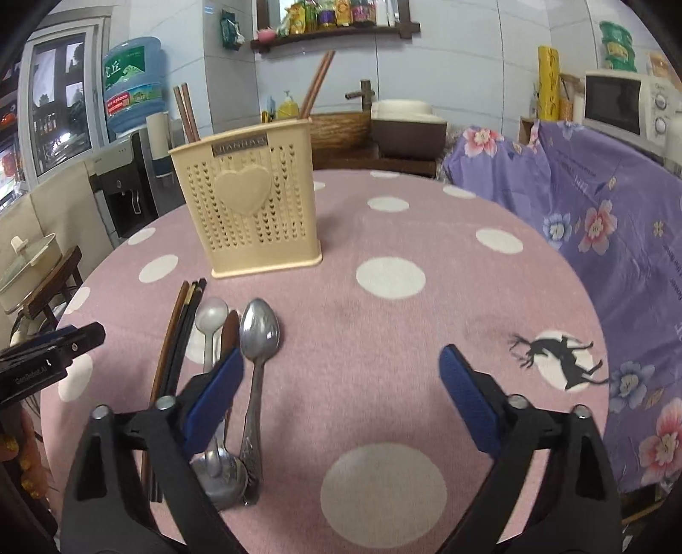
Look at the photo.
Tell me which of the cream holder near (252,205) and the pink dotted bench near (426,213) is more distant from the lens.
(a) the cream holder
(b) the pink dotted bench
b
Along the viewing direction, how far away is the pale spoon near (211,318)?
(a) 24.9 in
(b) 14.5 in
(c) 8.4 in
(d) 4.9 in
c
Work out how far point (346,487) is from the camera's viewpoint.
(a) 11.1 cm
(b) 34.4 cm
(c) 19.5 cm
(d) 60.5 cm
a
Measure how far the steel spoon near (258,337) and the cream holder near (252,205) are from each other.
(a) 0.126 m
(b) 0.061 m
a
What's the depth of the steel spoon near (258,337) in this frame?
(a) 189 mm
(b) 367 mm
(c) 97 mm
a
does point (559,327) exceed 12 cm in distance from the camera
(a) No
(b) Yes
b
